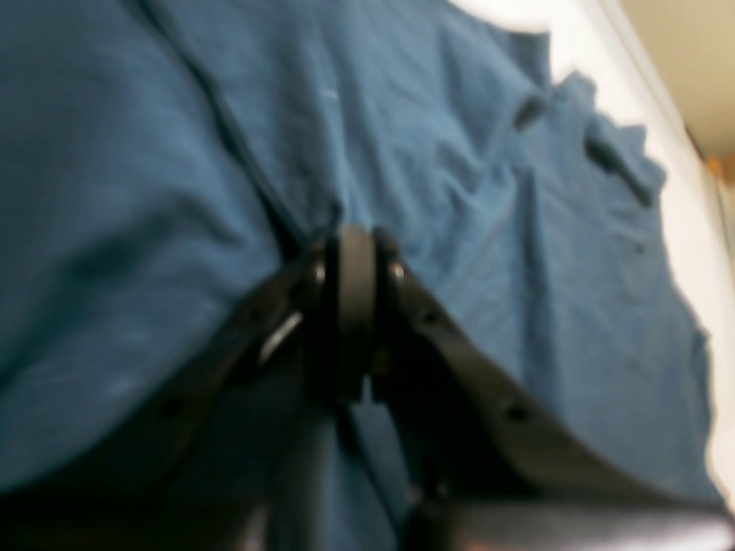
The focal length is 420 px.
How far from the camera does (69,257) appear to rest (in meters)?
0.10

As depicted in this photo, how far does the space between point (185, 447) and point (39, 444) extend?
0.06 meters

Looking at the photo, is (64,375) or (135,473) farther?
(64,375)

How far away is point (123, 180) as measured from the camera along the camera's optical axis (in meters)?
0.11

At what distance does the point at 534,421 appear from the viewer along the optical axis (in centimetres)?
6.4

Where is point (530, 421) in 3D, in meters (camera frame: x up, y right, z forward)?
(-0.022, 0.024, 0.064)

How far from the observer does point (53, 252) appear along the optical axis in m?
0.10

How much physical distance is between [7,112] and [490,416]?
0.14 meters

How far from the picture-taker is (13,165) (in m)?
0.10

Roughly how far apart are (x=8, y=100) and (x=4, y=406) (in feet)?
0.26

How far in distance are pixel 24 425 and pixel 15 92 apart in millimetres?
87

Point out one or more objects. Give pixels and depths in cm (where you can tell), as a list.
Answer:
- t-shirt [72,230]: 9.9 cm
- white table [694,230]

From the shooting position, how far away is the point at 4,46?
0.348 feet

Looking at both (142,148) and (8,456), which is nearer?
(8,456)

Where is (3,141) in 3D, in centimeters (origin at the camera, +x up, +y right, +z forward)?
(3.5, -9.5, 10.2)

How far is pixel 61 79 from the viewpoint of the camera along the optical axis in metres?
0.11

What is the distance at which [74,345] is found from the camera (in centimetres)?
9.7

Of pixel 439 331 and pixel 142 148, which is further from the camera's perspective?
pixel 142 148
